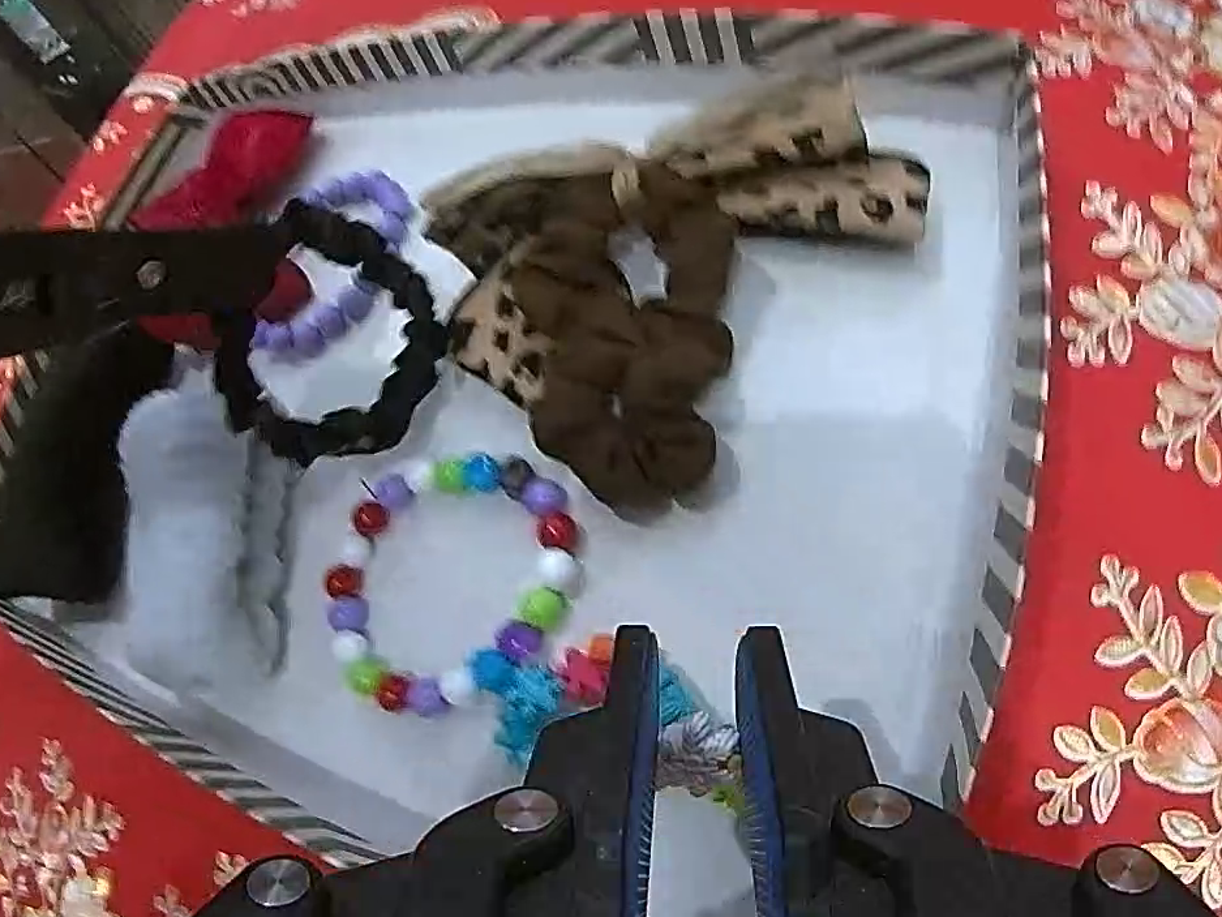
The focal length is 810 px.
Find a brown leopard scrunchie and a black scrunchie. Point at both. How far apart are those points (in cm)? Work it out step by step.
Brown leopard scrunchie: at (624, 373), depth: about 17.9 cm
Black scrunchie: at (348, 243), depth: about 17.9 cm
Gap across the image: about 7.6 cm
Depth gap = 17.9 - 17.9 = 0.0 cm
Distance = sqrt(gap across the image^2 + depth gap^2) = sqrt(7.6^2 + 0.0^2) = 7.6 cm
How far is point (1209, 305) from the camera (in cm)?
17.4
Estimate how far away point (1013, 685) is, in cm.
15.4
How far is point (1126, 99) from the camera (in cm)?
20.7
